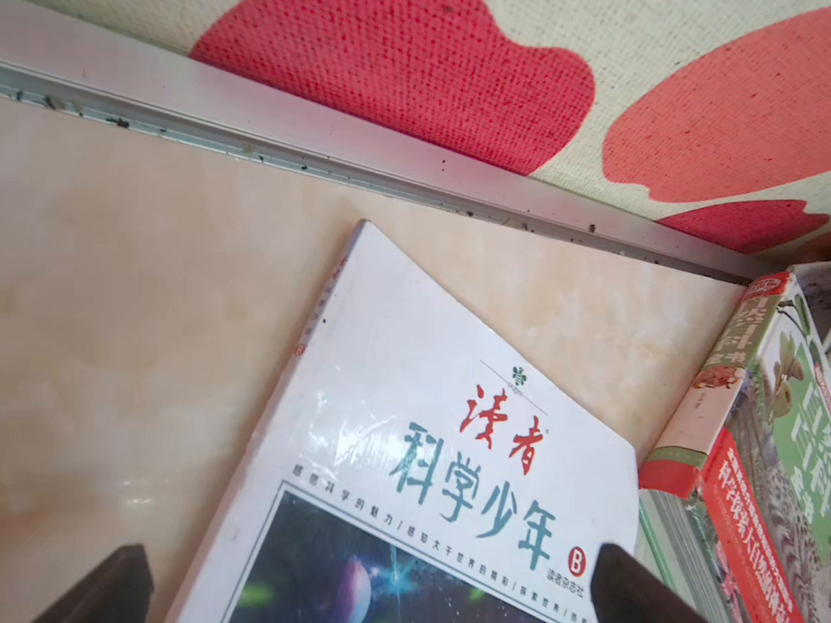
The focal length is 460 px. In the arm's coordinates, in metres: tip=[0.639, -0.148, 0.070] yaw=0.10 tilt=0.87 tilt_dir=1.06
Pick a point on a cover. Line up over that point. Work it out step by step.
Cover: at (431, 471)
Spot straight below the gripper: (281, 520)
Error right in the image ~ 0.058 m
Error up in the image ~ 0.008 m
Image right, in the arm's axes = (cos(yaw), sin(yaw)) = (cos(0.10), sin(0.10)) = (0.995, 0.100)
Image up, in the arm's axes = (-sin(yaw), cos(yaw)) = (-0.100, 0.995)
Move = error right * image right + error up * image up = 0.058 * (0.995, 0.100) + 0.008 * (-0.100, 0.995) = (0.057, 0.014) m
New position = tip + move = (0.639, -0.148) + (0.057, 0.014) = (0.696, -0.134) m
Distance to move = sqrt(0.057**2 + 0.014**2) = 0.059 m
Lined up before the move (within 0.02 m)? 0.059 >= 0.02, so no
